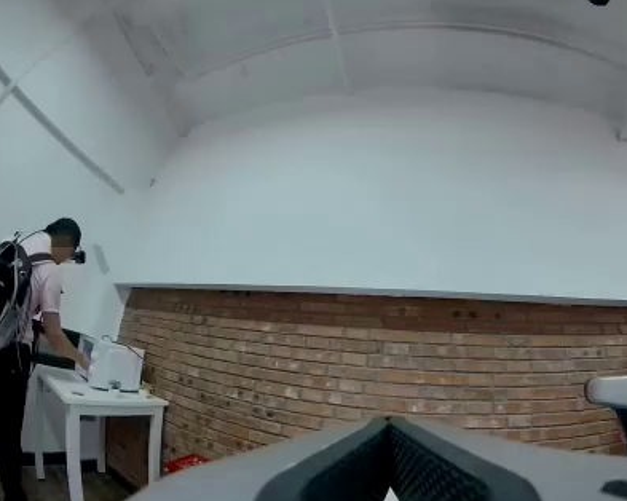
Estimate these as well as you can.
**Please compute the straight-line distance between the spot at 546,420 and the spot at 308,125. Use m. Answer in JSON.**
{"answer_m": 2.186}

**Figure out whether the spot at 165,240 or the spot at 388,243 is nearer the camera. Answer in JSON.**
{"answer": "spot at 388,243"}

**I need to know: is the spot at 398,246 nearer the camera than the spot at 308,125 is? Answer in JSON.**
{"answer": true}

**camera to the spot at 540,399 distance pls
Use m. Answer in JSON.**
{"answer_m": 0.556}

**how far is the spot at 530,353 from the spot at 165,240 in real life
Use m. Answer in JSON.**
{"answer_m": 2.199}

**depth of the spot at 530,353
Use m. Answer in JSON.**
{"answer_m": 0.665}

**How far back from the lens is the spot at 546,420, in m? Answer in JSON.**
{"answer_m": 0.501}

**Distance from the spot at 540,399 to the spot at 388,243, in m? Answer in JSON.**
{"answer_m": 0.950}

